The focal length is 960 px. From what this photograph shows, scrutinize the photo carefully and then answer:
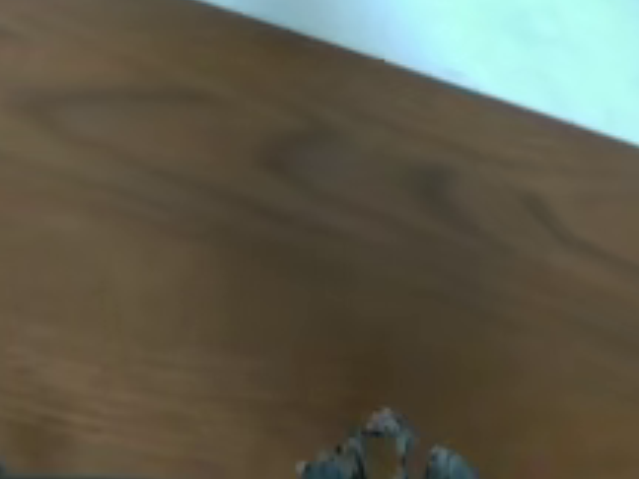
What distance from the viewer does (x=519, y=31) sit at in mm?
577

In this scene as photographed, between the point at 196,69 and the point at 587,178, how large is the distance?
26.5 centimetres

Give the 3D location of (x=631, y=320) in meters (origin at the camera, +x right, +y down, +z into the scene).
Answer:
(0.196, 0.051, 0.593)

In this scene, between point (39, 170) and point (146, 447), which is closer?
point (146, 447)

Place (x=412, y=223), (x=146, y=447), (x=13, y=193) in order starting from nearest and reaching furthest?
(x=146, y=447) → (x=13, y=193) → (x=412, y=223)

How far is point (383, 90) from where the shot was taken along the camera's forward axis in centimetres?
60.6

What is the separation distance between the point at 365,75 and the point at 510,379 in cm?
21.0

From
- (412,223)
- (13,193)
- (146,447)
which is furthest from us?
(412,223)

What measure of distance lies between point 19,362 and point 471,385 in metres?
0.240

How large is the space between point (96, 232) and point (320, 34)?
0.198 metres

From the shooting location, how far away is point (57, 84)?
53.3 centimetres

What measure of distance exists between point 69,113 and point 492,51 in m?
0.259

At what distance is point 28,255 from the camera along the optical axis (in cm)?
48.7

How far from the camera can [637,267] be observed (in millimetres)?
613

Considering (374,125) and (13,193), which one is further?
(374,125)

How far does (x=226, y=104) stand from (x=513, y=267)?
0.198 metres

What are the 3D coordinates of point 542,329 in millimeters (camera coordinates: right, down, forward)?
(134, 53, 568)

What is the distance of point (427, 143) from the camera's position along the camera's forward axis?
0.599 m

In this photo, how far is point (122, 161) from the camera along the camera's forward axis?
52.6cm

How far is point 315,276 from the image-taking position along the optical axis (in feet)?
1.754

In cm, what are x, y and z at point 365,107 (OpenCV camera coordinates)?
(2.9, -8.2, 59.6)

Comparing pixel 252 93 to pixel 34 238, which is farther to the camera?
pixel 252 93

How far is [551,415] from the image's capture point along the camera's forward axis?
1.791 ft
